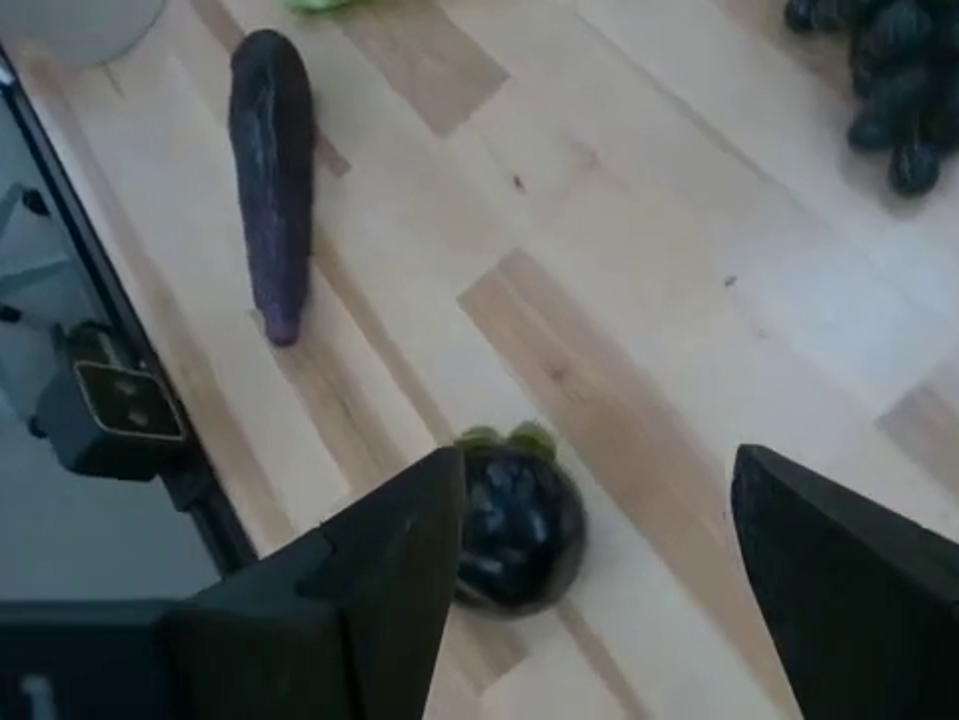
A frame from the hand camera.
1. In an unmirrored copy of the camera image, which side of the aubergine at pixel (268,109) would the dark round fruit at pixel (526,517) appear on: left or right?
Right
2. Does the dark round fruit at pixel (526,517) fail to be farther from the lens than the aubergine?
Yes
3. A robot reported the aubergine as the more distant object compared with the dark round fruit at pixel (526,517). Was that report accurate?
Yes
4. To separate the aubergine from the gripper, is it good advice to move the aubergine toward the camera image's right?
No
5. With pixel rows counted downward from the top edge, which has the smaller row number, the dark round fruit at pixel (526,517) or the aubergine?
The aubergine
